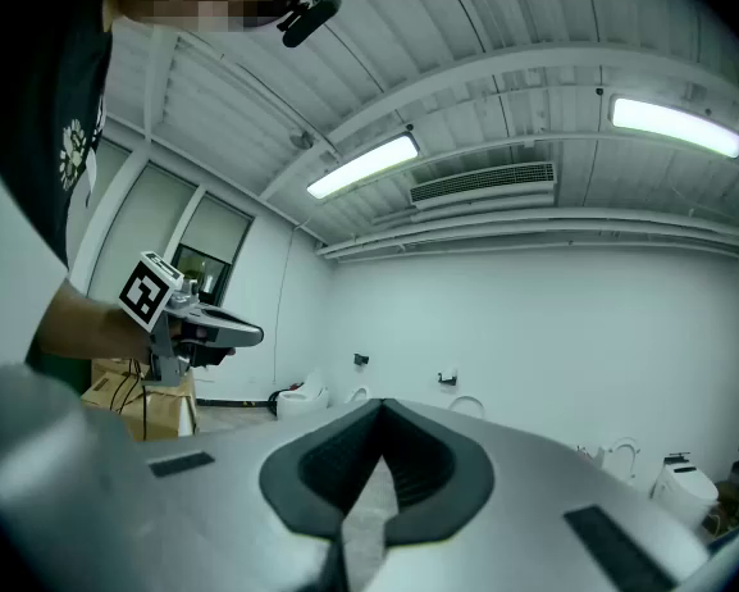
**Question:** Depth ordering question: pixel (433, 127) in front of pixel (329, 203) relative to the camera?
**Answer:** Yes

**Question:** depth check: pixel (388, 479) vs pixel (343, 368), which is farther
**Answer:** Pixel (343, 368)

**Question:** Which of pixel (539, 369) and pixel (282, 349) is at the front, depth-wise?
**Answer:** Pixel (539, 369)

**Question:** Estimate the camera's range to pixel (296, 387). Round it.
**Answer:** About 2.7 metres

